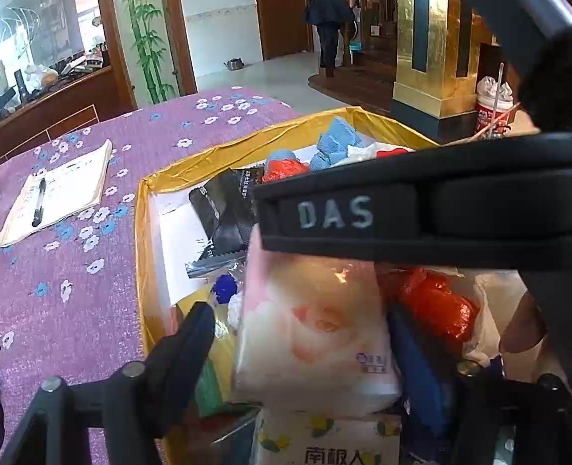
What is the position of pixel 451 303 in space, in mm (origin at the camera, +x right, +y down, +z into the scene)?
(79, 35, 129)

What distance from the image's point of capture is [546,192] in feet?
0.103

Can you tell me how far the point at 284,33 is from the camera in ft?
13.694

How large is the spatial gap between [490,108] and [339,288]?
2270 mm

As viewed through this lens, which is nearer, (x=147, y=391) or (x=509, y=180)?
(x=509, y=180)

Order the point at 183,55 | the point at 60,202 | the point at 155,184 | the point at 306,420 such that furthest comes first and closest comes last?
the point at 183,55, the point at 60,202, the point at 155,184, the point at 306,420

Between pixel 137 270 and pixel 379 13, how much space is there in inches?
144.05

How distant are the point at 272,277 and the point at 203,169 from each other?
7.34 inches

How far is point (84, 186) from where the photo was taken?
343 millimetres

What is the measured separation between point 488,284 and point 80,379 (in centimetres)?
25.9

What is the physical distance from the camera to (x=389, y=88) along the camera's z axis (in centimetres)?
227.6

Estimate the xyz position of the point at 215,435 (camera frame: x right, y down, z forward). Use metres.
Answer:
(-0.031, 0.085, 0.106)

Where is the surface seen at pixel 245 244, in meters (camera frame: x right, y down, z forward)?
(-0.023, 0.007, 0.174)

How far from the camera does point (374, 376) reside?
0.089 m

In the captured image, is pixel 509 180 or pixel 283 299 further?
pixel 283 299

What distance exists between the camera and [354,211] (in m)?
0.064

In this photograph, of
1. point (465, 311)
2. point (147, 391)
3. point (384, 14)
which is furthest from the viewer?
point (384, 14)

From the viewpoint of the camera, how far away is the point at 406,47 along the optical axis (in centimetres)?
166.4

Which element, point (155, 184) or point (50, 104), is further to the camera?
point (50, 104)

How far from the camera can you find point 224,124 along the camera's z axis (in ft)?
1.440

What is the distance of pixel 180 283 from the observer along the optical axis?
21.1cm

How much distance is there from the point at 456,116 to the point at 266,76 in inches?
100.44

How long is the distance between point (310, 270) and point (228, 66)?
4.696 metres
